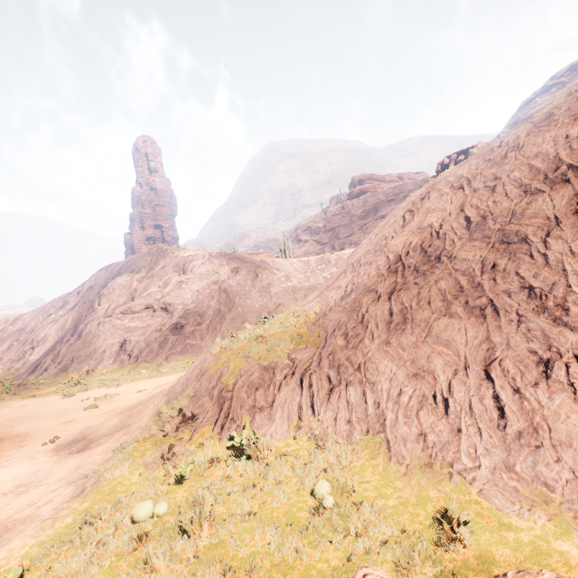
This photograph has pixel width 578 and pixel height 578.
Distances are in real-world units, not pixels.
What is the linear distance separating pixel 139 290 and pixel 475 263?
2832 centimetres

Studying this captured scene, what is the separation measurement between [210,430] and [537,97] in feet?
268

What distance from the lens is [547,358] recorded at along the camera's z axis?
16.6 feet

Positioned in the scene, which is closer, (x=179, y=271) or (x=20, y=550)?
(x=20, y=550)

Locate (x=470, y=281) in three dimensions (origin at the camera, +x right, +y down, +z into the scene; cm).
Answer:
(445, -19, 711)

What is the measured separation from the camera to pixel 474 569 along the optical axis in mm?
3344

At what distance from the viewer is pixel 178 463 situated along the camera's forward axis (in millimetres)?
6879

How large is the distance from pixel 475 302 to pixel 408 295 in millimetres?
1732

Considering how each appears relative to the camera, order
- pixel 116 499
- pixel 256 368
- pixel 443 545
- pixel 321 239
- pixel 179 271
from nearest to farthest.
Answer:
pixel 443 545, pixel 116 499, pixel 256 368, pixel 179 271, pixel 321 239

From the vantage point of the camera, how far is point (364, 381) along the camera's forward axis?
6.97m

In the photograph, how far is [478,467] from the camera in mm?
4629

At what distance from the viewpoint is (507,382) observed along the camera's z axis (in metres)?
5.19

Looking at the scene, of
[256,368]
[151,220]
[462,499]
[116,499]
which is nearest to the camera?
[462,499]

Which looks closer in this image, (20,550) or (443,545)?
(443,545)

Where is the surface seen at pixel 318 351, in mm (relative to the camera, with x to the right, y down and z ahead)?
(851, 1819, 8375)

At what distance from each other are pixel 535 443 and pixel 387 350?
3.16 m

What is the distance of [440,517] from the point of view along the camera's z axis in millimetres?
3852

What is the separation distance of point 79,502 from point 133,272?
32.1 meters

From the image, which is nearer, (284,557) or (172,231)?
(284,557)

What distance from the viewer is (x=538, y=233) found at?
6684 millimetres

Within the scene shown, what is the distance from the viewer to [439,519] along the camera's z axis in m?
4.10

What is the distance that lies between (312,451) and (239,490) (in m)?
1.64

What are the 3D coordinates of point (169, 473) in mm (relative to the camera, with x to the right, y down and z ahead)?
(-2641, 4077, 6379)
